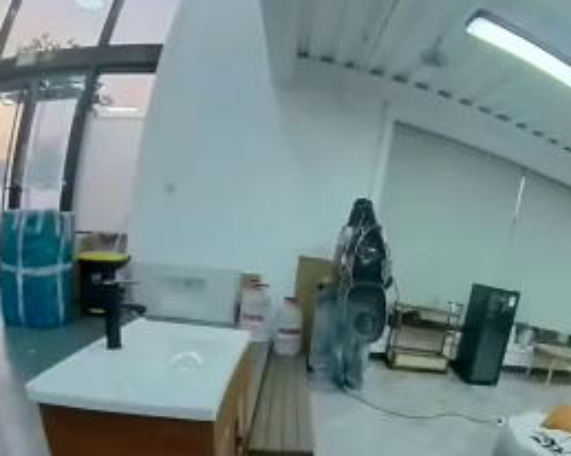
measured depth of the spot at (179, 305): 3166 mm
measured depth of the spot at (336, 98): 3366 mm
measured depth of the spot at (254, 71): 3397 mm
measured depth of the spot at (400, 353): 2987 mm
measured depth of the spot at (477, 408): 2063 mm
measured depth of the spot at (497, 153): 3285 mm
